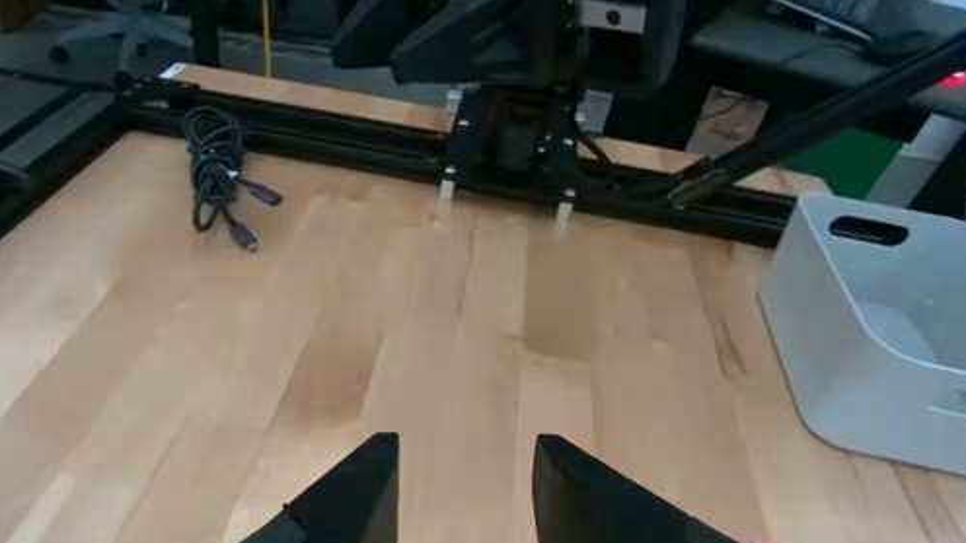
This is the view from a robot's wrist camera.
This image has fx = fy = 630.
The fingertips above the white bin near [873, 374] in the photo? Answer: no
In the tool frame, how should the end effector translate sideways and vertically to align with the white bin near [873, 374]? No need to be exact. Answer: right by 25 centimetres, down by 8 centimetres
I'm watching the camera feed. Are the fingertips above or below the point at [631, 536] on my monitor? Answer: above
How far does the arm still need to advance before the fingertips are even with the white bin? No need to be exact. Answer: about 23 centimetres
